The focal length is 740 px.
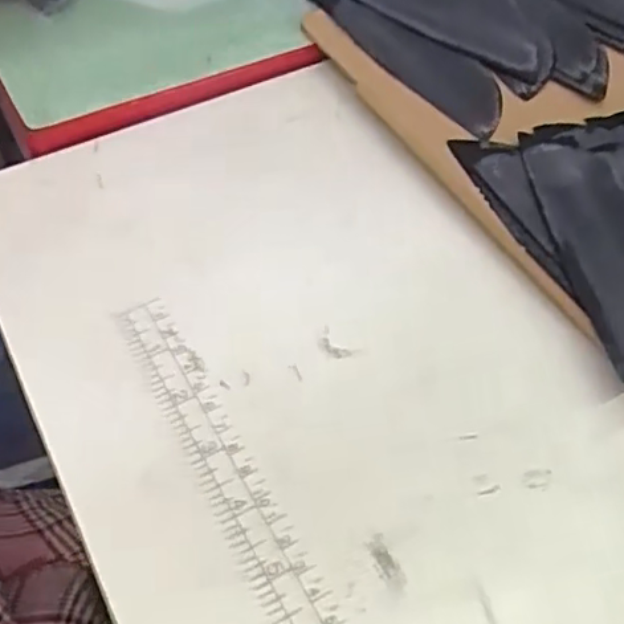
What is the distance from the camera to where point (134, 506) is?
272 millimetres

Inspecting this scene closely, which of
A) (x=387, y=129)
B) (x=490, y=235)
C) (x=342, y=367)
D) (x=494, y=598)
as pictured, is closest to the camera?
(x=494, y=598)

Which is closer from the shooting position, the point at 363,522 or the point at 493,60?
the point at 363,522

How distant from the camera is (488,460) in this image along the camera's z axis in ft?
0.966

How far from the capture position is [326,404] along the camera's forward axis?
0.301 m

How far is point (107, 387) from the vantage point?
298 mm

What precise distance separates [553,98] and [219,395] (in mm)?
241

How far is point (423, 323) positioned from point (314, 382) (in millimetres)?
54

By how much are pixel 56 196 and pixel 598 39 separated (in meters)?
0.311

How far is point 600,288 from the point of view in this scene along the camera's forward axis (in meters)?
0.329

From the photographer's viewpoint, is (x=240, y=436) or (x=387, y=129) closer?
(x=240, y=436)

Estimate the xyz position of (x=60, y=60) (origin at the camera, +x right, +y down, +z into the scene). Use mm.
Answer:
(-147, -147, 409)

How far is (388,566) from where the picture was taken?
26.8 centimetres

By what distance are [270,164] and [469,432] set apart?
164 mm

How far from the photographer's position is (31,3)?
0.420 m

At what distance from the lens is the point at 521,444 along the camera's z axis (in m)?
0.300

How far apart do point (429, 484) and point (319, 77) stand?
24.1 cm

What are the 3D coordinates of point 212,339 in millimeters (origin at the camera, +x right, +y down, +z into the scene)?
(-43, 12, 312)

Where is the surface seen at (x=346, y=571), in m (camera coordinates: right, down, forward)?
(0.011, 0.089, 0.266)

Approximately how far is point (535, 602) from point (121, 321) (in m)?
0.189

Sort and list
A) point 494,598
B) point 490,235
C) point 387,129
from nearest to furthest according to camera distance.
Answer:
point 494,598 → point 490,235 → point 387,129

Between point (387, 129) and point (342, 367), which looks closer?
point (342, 367)

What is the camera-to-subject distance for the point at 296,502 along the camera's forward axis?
0.278 metres
